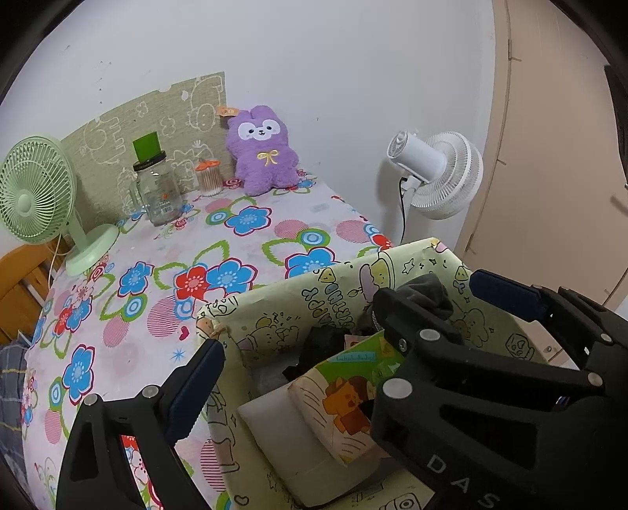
the surface at (x=137, y=371) depth from viewpoint (cm): 20.1
farther target (the surface at (x=196, y=277), the surface at (x=256, y=147)): surface at (x=256, y=147)
the surface at (x=179, y=399) depth value (cm): 6.6
proximity winner the surface at (x=356, y=292) vs the surface at (x=458, y=89): surface at (x=356, y=292)
